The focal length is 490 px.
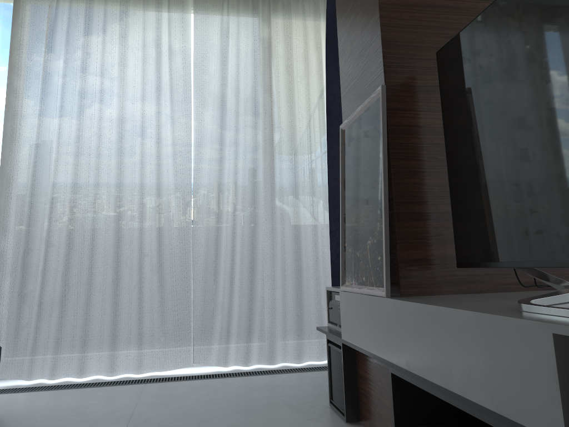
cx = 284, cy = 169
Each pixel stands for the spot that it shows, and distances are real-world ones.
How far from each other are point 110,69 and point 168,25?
0.49m

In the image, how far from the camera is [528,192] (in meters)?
1.18

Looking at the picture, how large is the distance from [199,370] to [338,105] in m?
1.96

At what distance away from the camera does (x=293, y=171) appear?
3.27 metres

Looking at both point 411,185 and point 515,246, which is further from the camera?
point 411,185

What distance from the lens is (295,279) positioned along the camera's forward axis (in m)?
3.14

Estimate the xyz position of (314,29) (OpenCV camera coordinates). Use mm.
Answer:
(218, -1011, 3536)

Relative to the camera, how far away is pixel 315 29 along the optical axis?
11.6ft

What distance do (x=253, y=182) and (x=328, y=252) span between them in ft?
2.24

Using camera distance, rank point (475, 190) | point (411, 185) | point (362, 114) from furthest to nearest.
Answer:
1. point (362, 114)
2. point (411, 185)
3. point (475, 190)

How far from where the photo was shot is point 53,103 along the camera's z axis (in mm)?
3148

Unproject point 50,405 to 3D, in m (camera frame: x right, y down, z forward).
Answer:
(-1.11, 1.11, 2.32)

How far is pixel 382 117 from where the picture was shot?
5.41 feet

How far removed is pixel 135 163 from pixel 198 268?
2.59 ft

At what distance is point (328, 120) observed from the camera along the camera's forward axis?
11.2ft

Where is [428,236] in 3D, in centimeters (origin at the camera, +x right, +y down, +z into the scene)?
(47, 22, 160)

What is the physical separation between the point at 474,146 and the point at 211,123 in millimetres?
2192

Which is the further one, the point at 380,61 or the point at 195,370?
the point at 195,370

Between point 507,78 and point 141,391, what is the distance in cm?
229

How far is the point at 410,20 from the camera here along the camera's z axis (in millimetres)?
1749

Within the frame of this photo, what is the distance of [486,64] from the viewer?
1.35 meters

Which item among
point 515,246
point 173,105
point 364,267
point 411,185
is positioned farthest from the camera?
point 173,105

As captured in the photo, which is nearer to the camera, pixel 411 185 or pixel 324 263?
pixel 411 185
